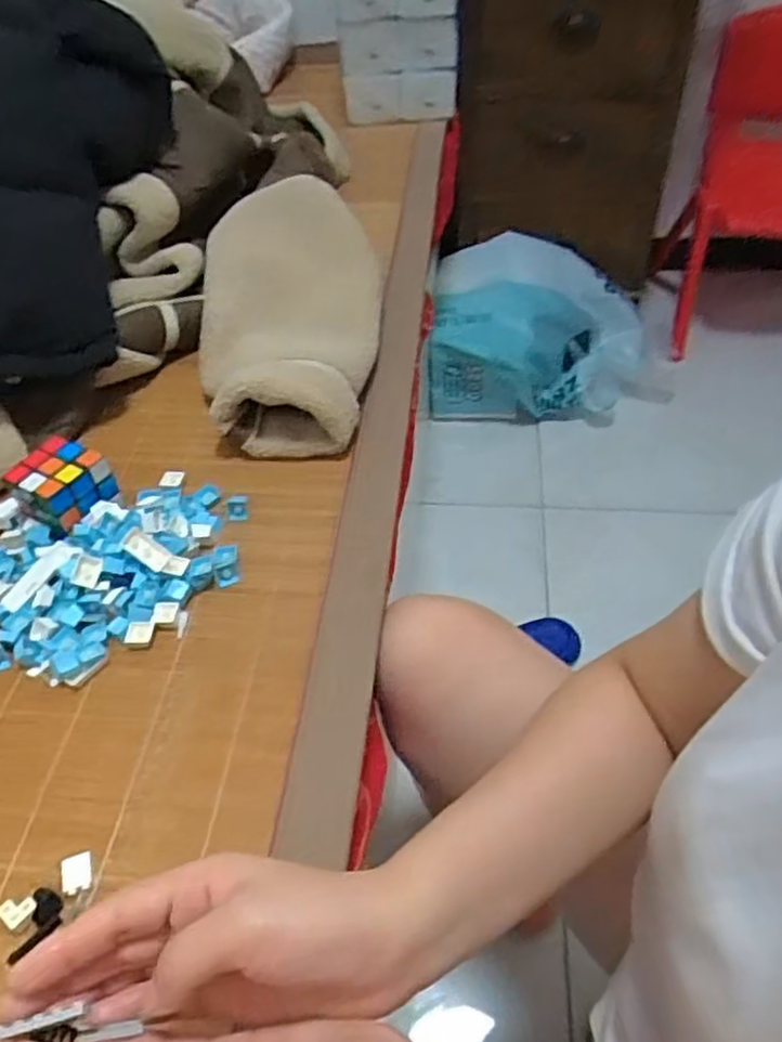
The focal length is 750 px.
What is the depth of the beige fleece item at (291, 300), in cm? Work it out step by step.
Edge pixels: (301, 175), (282, 460)
Actual span ~ 29.6 cm
Apparent span = sqrt((301 - 282)**2 + (460 - 175)**2) = 286 px
Depth = focal length * actual span / apparent span = 750 * 29.6 / 286 = 77.6 cm
